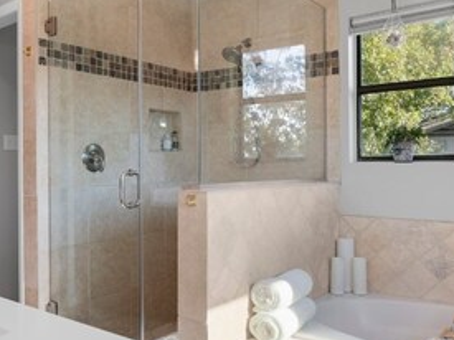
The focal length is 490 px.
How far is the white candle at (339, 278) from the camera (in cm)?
284.4
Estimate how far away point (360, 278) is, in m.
2.822
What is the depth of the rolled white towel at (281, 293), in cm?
221.9
